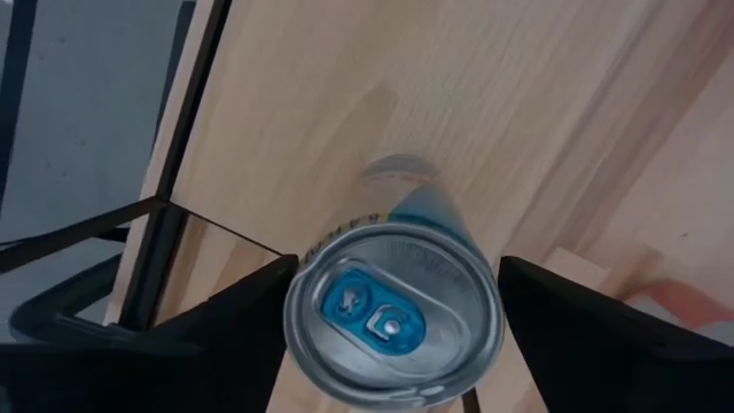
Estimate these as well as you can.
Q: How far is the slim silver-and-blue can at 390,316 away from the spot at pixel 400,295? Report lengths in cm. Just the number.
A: 0.5
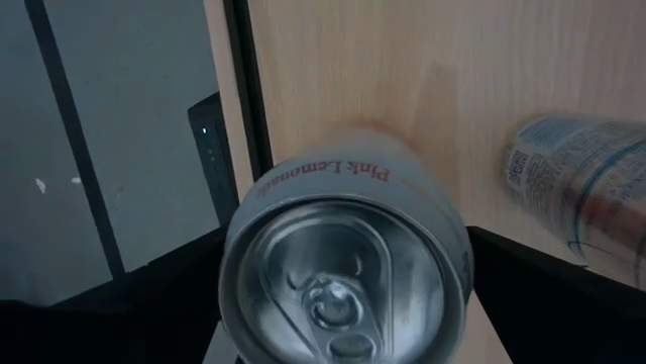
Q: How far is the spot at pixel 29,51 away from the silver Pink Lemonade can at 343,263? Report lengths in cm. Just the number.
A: 151.5
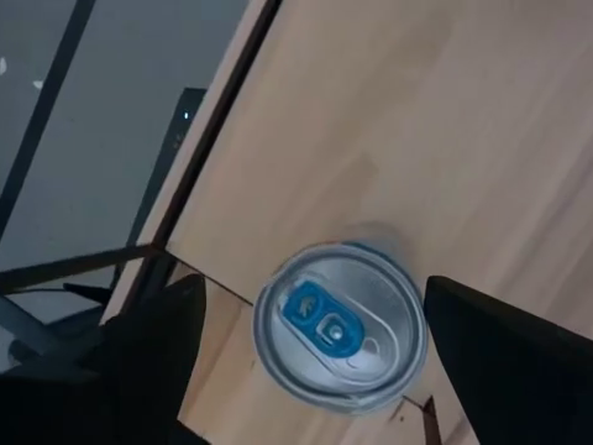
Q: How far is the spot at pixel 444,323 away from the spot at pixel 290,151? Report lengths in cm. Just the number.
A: 17.2
